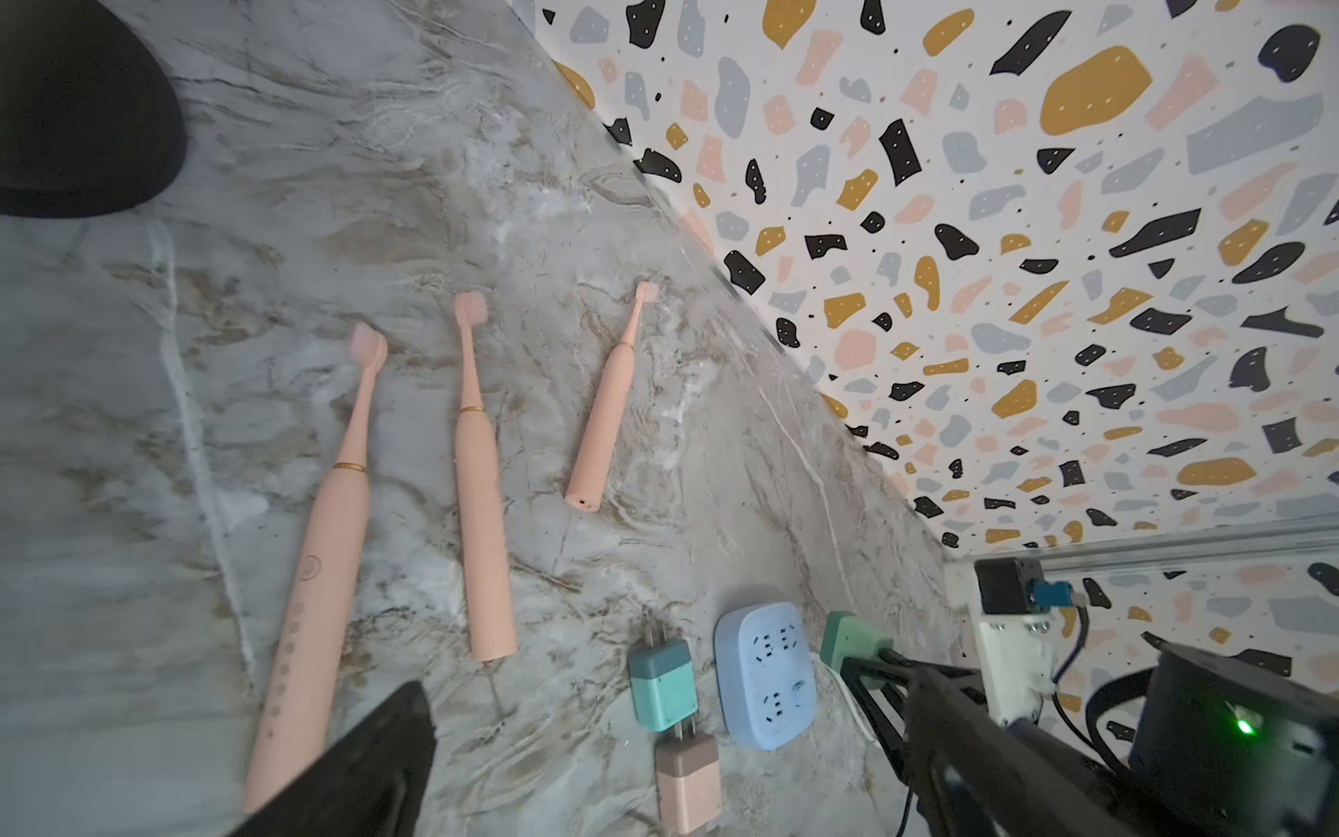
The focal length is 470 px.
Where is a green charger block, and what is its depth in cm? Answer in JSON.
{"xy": [662, 664], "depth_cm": 31.8}
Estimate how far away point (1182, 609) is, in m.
0.645
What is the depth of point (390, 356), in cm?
27.8
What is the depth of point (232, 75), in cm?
26.1
